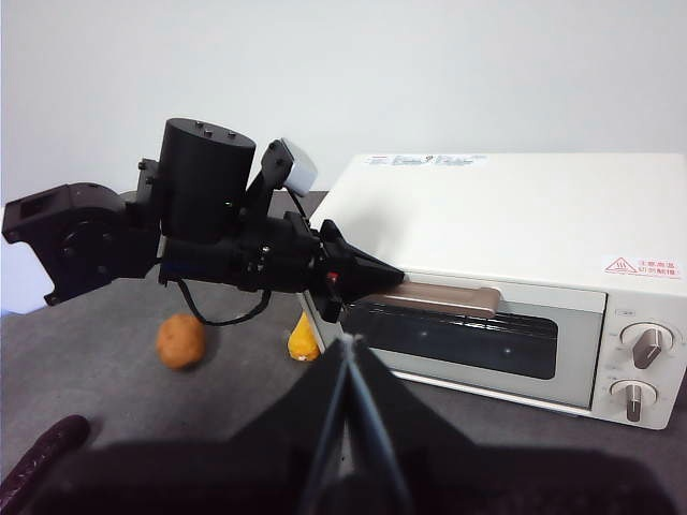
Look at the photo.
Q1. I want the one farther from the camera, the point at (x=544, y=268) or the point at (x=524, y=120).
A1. The point at (x=524, y=120)

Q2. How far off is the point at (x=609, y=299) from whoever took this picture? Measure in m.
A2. ~0.379 m

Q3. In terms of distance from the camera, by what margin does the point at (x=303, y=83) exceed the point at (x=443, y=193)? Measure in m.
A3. ~0.312 m

